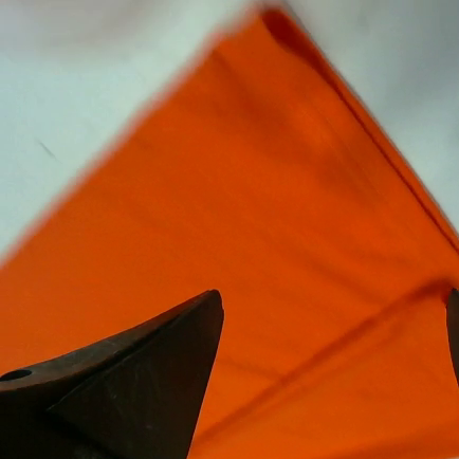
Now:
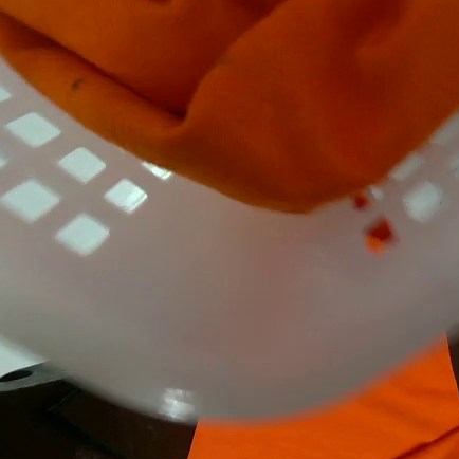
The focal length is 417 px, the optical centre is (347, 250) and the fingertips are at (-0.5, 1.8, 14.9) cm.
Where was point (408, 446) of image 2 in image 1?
[356, 322]
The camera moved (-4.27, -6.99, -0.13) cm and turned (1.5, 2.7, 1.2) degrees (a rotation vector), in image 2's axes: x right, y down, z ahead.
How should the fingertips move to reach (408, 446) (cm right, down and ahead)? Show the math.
Same point in image 1: (356, 322)
Lens distortion: small
Without the rotation = (356, 322) rotated by (-1.5, -2.7, -1.2) degrees = (338, 333)
Shift in y = 333 - 446 = -113 px
Pixels from centre = 333 - 250 = 83 px
Depth = (focal length · move down - pixels from centre · move ahead) / shift = (417 · (-6.99) - 83 · (-0.13)) / (-113) = (-2914.83 - (-10.79)) / (-113) = -2904.04 / (-113) = 25.7 cm
Right of the camera = (x - centre x) · depth / focal length = (408 - 347) · 25.7 / 417 = 3.8 cm
Down from the camera = (y - centre y) · depth / focal length = (446 - 250) · 25.7 / 417 = 12.1 cm
Offset = (right, down, depth) - fingertips = (3.8, 12.1, 25.7) - (-0.5, 1.8, 14.9) = (4.3, 10.3, 10.8) cm
Would the fingertips close on that exact spot? no
